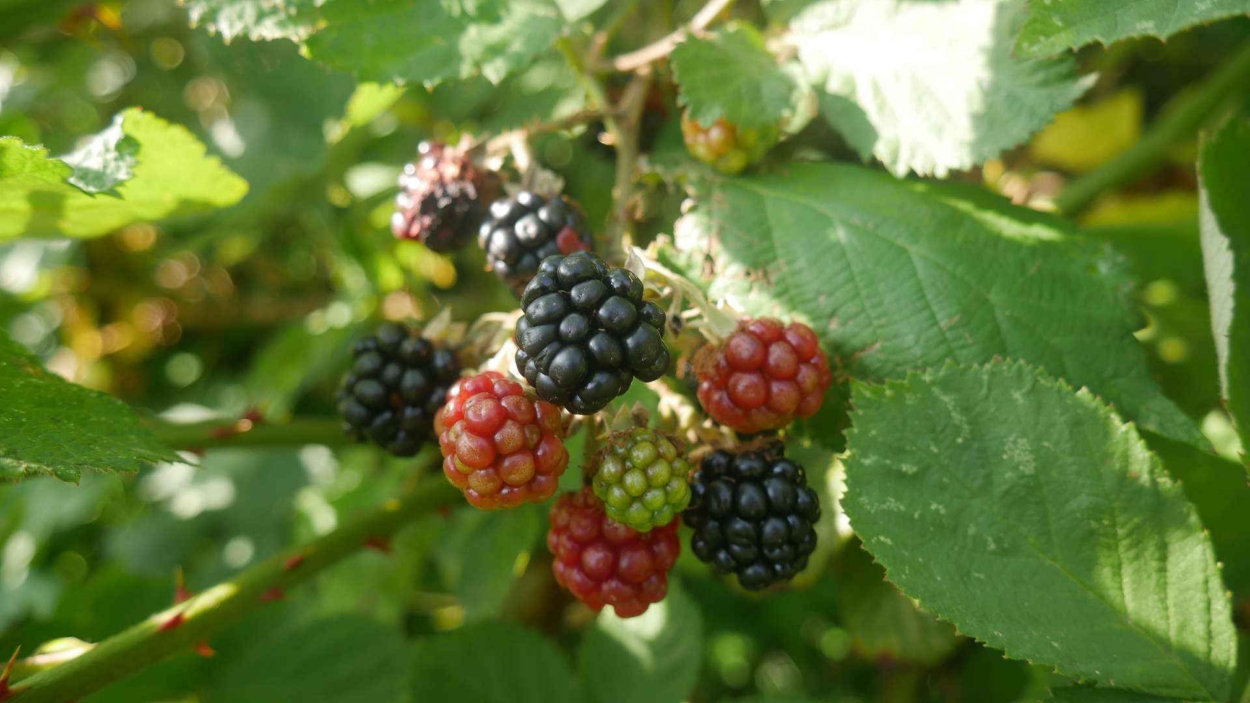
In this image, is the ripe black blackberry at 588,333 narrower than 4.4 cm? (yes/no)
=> yes
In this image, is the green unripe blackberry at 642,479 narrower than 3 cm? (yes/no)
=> yes
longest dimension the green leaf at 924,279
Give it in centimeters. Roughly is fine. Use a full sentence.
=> The object referred to as the green leaf at 924,279 is roughly 8 cm long.
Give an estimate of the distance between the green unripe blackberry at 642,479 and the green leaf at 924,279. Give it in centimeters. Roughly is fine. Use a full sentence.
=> The distance separating the green unripe blackberry at 642,479 and the green leaf at 924,279 is roughly 6 cm.
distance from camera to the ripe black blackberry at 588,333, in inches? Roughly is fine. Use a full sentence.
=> The range from the camera to the ripe black blackberry at 588,333 is 5 in.
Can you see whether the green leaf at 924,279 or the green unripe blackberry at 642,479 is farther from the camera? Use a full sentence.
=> For the green leaf at 924,279 versus the green unripe blackberry at 642,479, the deeper object is the green leaf.
